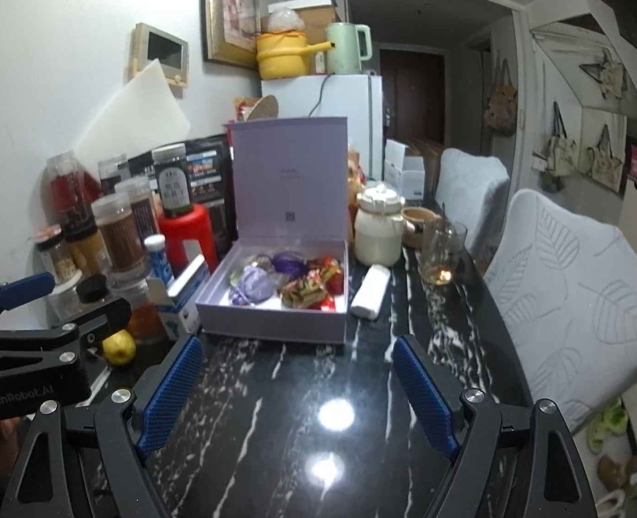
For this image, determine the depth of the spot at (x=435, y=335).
0.397 metres
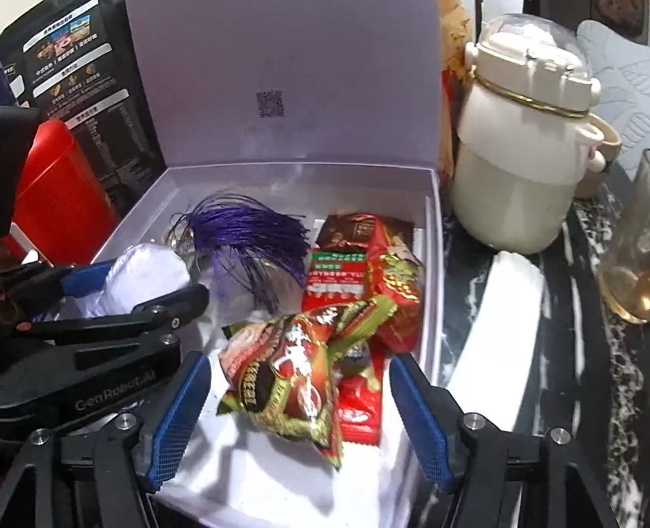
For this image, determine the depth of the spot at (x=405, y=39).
0.146 metres
